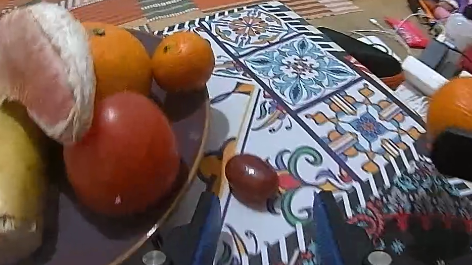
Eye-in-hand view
Operator: Measuring how far the red tomato near (x=121, y=152) is from the peeled pomelo segment, with the tape's end hooked on the red tomato near (x=121, y=152), which way does the tape run across the photo: right or left?
1. left
2. right
Robot: 1
Operator: Which direction would be a mistaken instruction for sliding from the bananas over to the smaller orange near (x=183, y=61) in this image, right or left?
1. left
2. right
Robot: 1
Operator: If a robot used the red tomato near (x=121, y=152)'s position as its estimate of where the peeled pomelo segment is, which way would that estimate be off in the image, left or right?
1. left
2. right
Robot: 2
Operator: Sorting the bananas and the peeled pomelo segment by pixel row counted from the top, largest first, which ends up first in the list: the peeled pomelo segment or the bananas?
1. the peeled pomelo segment
2. the bananas
Robot: 2
Operator: If a reach ended at the bananas instead of the smaller orange near (x=183, y=61), which way must the arm go to fix it, left or right?
1. left
2. right
Robot: 2
